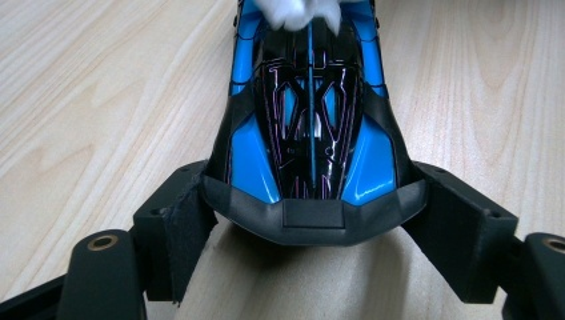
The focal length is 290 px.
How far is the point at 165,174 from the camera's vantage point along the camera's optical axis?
0.407 feet

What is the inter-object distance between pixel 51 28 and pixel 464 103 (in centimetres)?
22.9

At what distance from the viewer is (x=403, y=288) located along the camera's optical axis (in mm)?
102

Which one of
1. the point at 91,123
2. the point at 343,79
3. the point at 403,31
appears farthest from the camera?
the point at 403,31

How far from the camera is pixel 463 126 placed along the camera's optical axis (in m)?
0.13

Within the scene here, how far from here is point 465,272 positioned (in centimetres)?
6.7

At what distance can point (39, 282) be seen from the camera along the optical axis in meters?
0.10

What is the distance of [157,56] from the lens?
0.16m

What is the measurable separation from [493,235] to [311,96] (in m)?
0.06

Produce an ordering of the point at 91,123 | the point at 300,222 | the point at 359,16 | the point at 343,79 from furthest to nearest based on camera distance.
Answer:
the point at 91,123 > the point at 359,16 > the point at 343,79 > the point at 300,222

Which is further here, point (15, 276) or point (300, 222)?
point (15, 276)

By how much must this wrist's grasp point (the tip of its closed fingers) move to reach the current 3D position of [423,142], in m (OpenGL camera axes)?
(0.053, 0.016, -0.015)

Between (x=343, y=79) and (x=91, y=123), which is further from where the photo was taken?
(x=91, y=123)

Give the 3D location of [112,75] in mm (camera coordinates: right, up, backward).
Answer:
(-89, 44, -150)

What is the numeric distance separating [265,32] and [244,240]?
0.08 m

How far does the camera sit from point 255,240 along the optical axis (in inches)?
4.35

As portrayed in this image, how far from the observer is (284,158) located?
0.08 meters

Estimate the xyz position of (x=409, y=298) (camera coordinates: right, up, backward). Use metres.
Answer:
(0.044, -0.048, -0.100)

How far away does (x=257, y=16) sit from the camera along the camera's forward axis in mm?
118

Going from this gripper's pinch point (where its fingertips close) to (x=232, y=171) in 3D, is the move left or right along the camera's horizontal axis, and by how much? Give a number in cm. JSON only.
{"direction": "left", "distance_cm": 2.4}

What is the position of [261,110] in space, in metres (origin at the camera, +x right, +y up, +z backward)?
(-0.007, 0.016, -0.091)

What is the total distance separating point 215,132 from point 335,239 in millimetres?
83

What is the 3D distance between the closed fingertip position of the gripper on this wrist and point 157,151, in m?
0.07

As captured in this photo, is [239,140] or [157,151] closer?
[239,140]

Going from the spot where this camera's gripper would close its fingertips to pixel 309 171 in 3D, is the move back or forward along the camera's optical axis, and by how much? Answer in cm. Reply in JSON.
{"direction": "back", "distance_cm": 3.3}

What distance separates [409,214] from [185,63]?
132 mm

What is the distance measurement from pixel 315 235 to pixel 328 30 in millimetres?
69
